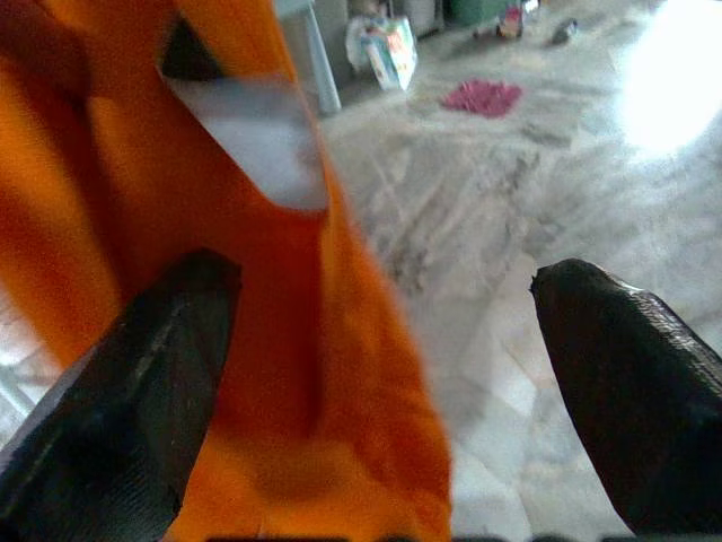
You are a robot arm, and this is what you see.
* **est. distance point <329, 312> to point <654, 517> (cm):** 7
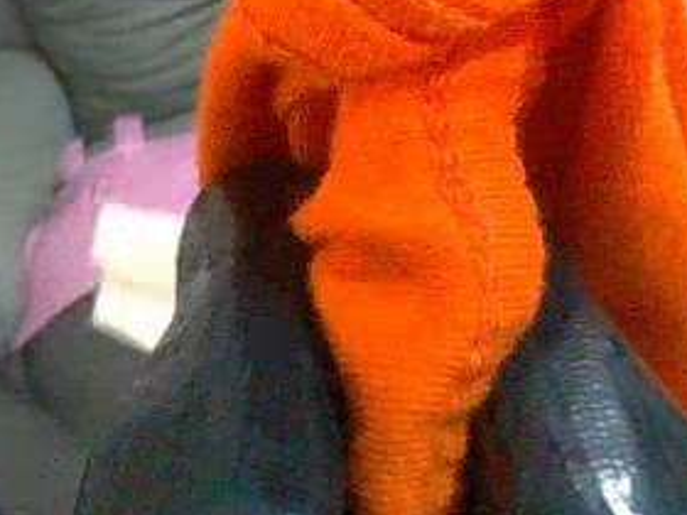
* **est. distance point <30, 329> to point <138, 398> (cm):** 101
